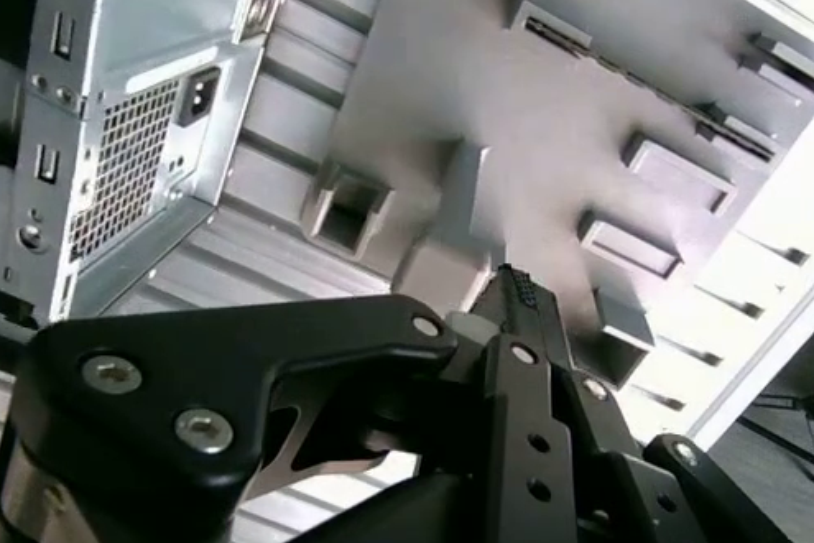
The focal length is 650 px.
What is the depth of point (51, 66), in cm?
17.3
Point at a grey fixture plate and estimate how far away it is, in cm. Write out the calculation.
Pixel: (444, 74)
Endpoints: (359, 62), (758, 190)
Size in the image = √((758 - 359)² + (190 - 62)²) = 419 px
Actual size ≈ 21.9 cm
Distance = focal length × actual size / size in the image = 650 × 21.9 / 419 = 34.0 cm
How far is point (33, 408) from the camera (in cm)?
7.3
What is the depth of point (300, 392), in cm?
9.7
